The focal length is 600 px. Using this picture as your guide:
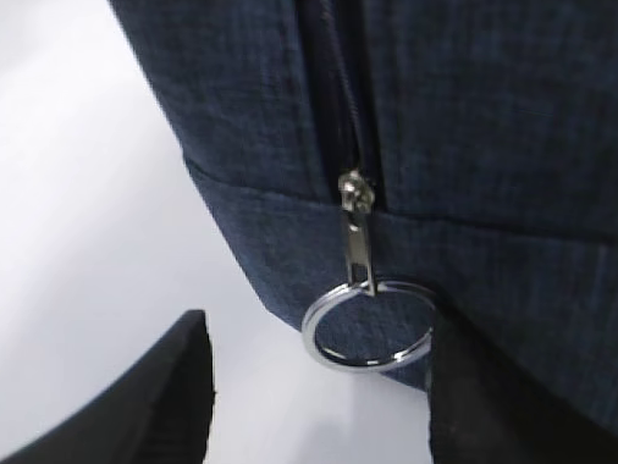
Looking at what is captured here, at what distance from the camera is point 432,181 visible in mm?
100

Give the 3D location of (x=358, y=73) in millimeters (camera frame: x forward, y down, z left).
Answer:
(91, -24, -8)

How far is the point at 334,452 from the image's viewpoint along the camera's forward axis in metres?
0.188

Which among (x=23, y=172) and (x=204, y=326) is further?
(x=23, y=172)

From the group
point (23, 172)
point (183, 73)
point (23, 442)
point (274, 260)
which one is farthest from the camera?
point (23, 172)

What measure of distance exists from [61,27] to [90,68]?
0.110 m

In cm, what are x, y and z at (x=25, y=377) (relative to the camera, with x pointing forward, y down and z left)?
(25.7, 6.1, 11.9)

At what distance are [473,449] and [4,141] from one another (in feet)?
1.336

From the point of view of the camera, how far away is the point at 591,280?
101mm

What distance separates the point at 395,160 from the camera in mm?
100

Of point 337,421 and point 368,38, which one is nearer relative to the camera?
point 368,38

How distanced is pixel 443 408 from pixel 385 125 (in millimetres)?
52

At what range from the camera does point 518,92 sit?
8.1 cm

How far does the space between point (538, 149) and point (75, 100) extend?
39.5 centimetres

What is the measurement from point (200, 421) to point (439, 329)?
0.047 metres

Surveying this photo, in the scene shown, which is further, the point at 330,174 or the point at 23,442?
the point at 23,442

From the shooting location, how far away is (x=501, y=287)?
0.113m

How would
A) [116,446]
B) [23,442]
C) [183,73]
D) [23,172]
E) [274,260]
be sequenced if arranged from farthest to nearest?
[23,172]
[23,442]
[274,260]
[183,73]
[116,446]

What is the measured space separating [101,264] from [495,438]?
243mm

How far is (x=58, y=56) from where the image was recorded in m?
0.482

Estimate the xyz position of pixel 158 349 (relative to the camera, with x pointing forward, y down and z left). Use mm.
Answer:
(102, 20, 25)

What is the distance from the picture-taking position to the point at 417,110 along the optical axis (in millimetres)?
90

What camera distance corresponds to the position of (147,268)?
0.278 metres
